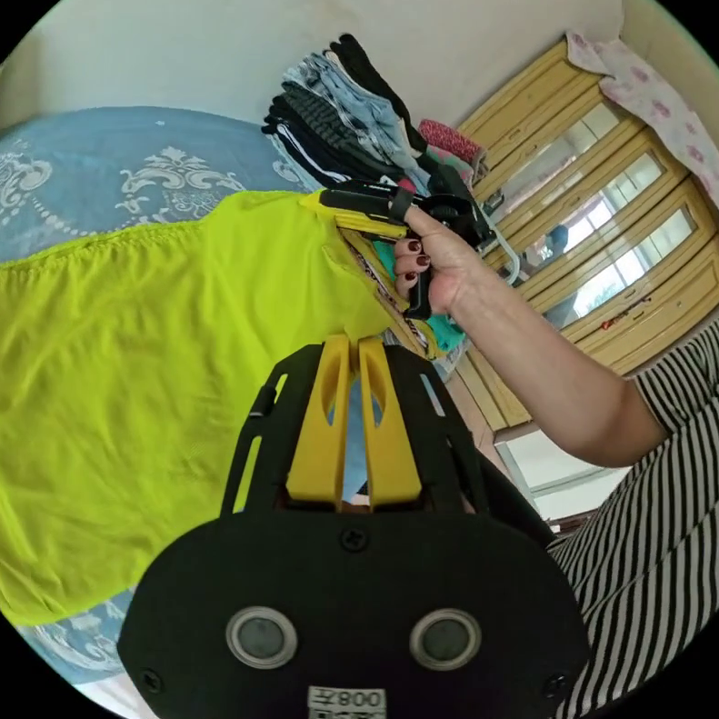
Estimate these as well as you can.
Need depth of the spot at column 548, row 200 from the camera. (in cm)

It's about 119.0cm away.

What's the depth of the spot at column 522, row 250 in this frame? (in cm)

Around 143.1cm.

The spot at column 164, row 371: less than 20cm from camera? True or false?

false

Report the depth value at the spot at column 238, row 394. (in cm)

It's 28.5cm away.

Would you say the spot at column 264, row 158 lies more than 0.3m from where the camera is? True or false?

true

